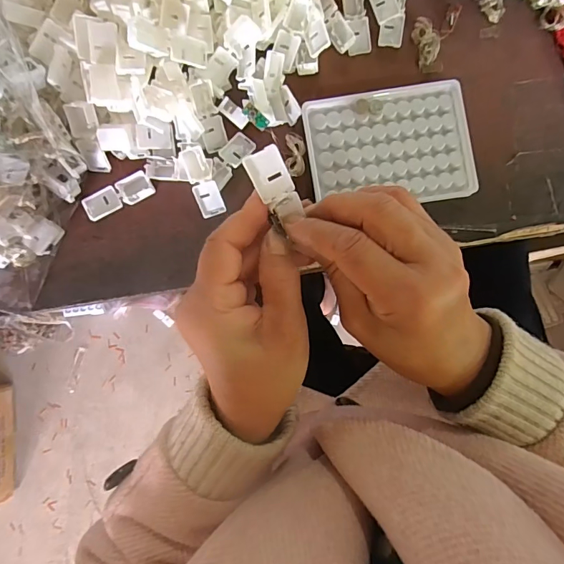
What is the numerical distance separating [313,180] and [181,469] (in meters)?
0.229

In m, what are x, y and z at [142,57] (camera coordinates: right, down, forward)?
(-0.096, -0.157, 0.298)

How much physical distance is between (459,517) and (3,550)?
1.306 metres

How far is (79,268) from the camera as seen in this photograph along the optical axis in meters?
0.358

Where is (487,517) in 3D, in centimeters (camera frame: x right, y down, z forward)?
(9.0, 10.2, 17.8)

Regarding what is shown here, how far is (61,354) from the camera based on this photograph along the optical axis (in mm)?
1068

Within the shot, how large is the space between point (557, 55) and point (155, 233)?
0.375m

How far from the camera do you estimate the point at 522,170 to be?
0.344 metres

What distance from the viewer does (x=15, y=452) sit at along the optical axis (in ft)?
3.513

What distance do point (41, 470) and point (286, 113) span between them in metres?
1.130

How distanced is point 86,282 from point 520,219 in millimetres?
366

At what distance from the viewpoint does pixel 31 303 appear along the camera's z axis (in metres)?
0.358

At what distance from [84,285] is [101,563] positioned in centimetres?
20.3

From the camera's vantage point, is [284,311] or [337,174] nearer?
[284,311]

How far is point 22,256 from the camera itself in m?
0.348

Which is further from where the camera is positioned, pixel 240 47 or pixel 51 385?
pixel 51 385

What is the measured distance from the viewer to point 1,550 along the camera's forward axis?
3.530ft

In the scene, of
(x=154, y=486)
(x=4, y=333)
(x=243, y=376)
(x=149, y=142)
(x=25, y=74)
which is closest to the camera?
(x=243, y=376)

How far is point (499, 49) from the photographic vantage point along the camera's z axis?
34.7cm

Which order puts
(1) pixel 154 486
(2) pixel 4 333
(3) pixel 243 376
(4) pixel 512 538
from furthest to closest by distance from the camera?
(2) pixel 4 333
(1) pixel 154 486
(3) pixel 243 376
(4) pixel 512 538

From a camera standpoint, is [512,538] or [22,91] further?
[22,91]

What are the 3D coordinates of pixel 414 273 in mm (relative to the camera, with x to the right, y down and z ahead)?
(62, -4, 193)

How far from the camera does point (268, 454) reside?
243mm
